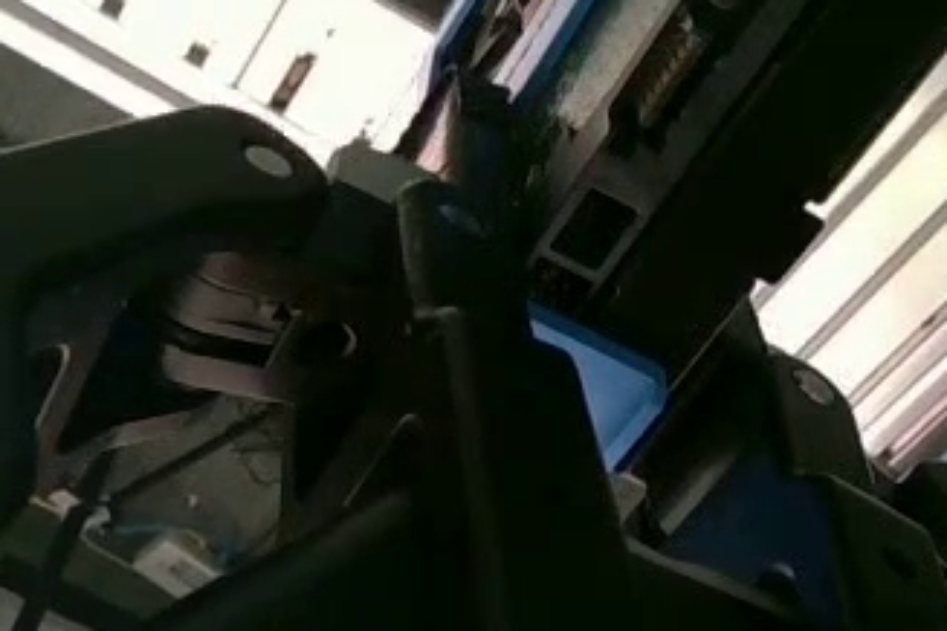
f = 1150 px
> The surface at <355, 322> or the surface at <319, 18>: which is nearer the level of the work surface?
surface at <319, 18>
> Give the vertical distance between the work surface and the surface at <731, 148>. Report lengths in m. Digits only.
0.361
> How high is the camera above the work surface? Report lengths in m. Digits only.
0.468
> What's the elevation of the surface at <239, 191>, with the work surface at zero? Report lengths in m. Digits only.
0.377
